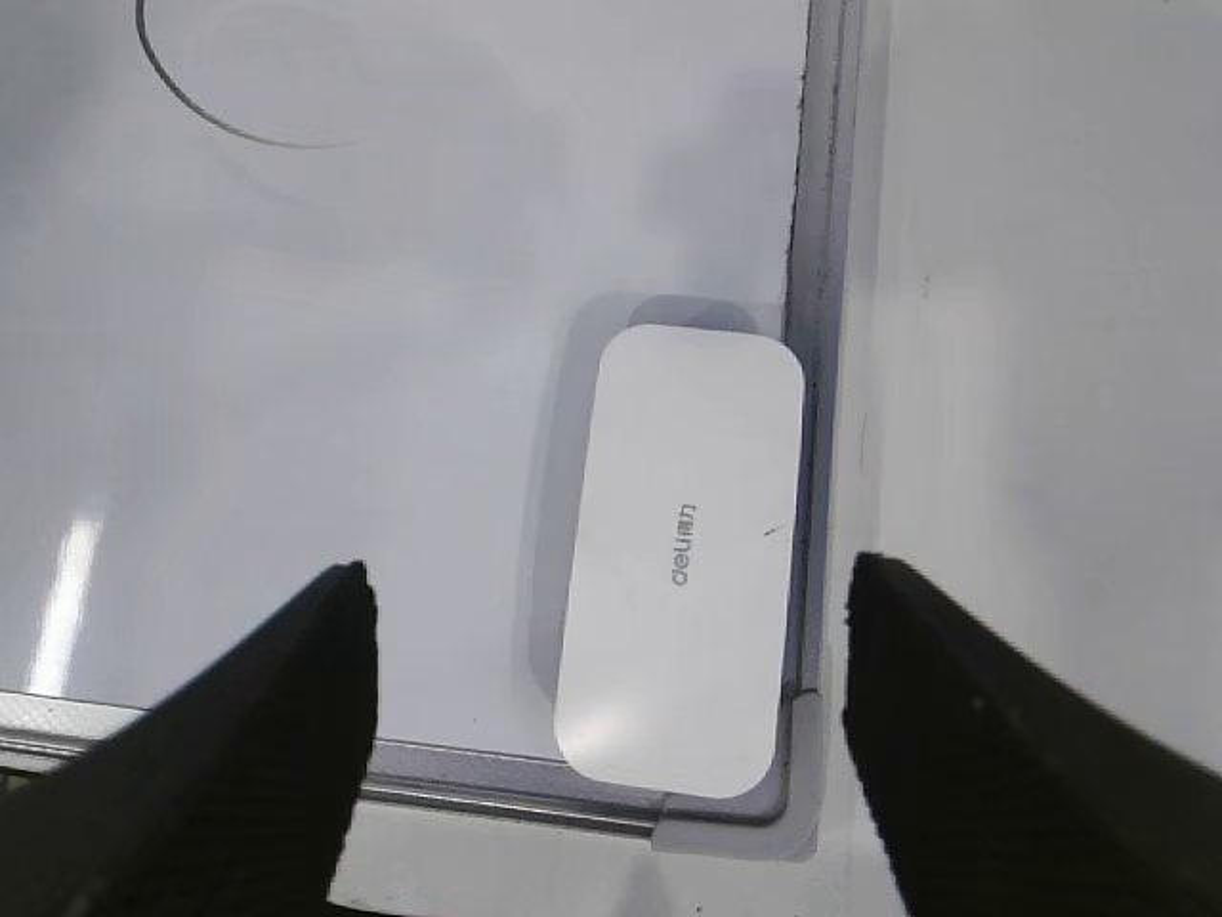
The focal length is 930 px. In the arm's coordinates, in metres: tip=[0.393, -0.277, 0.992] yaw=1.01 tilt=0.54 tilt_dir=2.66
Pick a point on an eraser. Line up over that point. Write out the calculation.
Eraser: at (682, 558)
Where the gripper would land: (620, 572)
Gap right in the picture ≈ 0.018 m
Gap up in the picture ≈ 0.003 m
Picture right, in the arm's axes = (cos(yaw), sin(yaw)) = (cos(1.01), sin(1.01)) = (0.532, 0.847)
Picture up, in the arm's axes = (-sin(yaw), cos(yaw)) = (-0.847, 0.532)
Move = gap right × picture right + gap up × picture up = 0.018 × (0.532, 0.847) + 0.003 × (-0.847, 0.532) = (0.007, 0.017) m
Goal = tip + move = (0.393, -0.277) + (0.007, 0.017) = (0.400, -0.260) m
Distance to move = √(0.007² + 0.017²) = 0.018 m
Lined up to begin with (within 0.02 m)? 0.018 < 0.02, so yes
